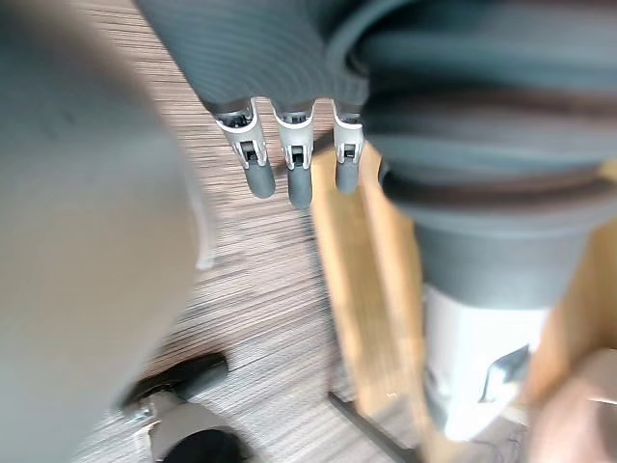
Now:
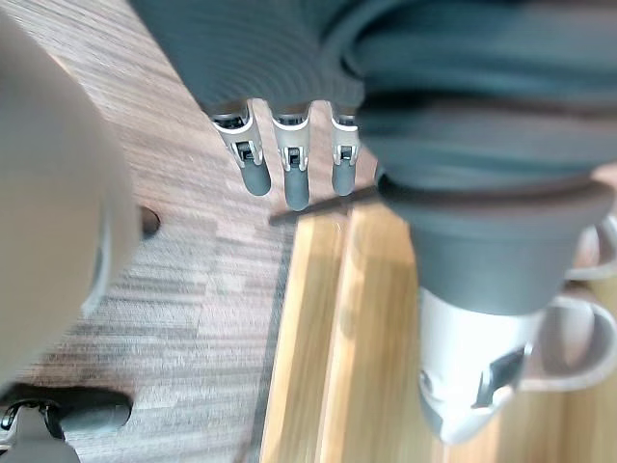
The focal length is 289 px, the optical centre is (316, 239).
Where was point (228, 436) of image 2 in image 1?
[316, 363]
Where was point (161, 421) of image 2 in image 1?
[257, 370]
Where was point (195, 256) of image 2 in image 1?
[223, 230]
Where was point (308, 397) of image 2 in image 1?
[369, 312]
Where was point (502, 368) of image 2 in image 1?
on the gripper
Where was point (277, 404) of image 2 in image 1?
[345, 326]
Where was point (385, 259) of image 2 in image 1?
hidden
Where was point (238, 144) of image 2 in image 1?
on the gripper
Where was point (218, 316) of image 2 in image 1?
[266, 275]
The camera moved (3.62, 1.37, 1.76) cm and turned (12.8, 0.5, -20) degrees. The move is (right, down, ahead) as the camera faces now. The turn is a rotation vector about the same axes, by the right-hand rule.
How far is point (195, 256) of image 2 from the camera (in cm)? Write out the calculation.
Same point in image 1: (223, 230)
Lens distortion: small
Without the rotation = (223, 230) rotated by (-12.8, -0.5, 20) degrees = (217, 262)
Shift in x = 217 - 195 = 22 px
Pixels from centre = 217 - 316 = -99 px
Depth = (focal length * move right - pixels from centre * move ahead) / shift = (289 * 3.62 - (-99) * 1.76) / 22 = (1046.18 - (-174.24)) / 22 = 1220.42 / 22 = 55.5 cm
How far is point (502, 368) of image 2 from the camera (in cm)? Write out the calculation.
Same point in image 1: it moves with the camera, so can't triangulate
Depth ≈ 7.6 cm
